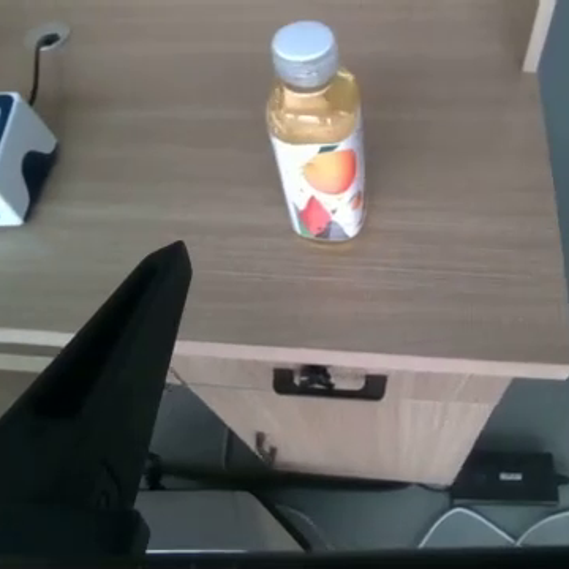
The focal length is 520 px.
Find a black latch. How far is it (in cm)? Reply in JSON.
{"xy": [305, 380], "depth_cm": 47.5}
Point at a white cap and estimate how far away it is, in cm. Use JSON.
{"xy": [305, 54], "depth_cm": 30.7}
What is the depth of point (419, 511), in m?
1.011
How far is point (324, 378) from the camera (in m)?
0.464
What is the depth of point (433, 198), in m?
0.483
